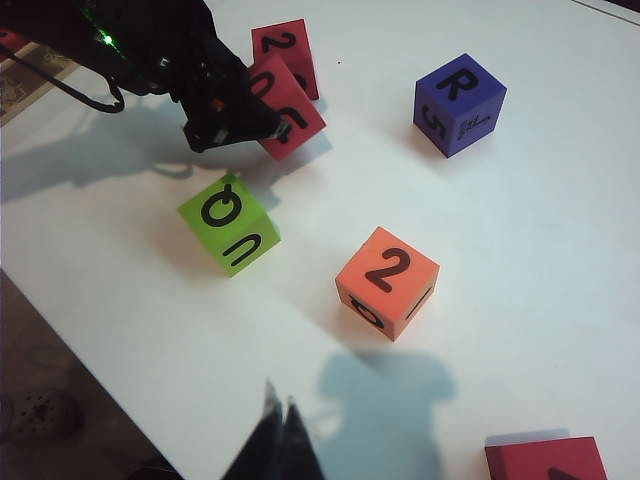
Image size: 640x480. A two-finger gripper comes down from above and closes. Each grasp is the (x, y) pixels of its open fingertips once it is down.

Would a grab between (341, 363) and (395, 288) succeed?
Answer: No

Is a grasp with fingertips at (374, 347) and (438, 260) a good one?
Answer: Yes

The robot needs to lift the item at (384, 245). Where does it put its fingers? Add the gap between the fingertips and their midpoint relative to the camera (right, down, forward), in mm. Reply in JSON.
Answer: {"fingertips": [[350, 336], [420, 241]], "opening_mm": 89, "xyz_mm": [44, 36, 330]}

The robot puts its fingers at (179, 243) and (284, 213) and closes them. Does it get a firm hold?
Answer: Yes

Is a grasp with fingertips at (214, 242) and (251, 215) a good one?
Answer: No

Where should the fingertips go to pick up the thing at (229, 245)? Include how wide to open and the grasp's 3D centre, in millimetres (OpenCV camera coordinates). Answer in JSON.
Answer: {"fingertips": [[195, 256], [269, 201]], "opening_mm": 74, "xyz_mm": [-75, -8, 368]}

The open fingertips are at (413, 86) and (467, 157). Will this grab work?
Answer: Yes

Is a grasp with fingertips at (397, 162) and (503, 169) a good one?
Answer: No

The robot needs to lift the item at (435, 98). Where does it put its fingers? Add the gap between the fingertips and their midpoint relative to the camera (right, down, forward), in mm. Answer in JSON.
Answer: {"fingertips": [[407, 101], [507, 108]], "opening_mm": 83, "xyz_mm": [113, -115, 393]}

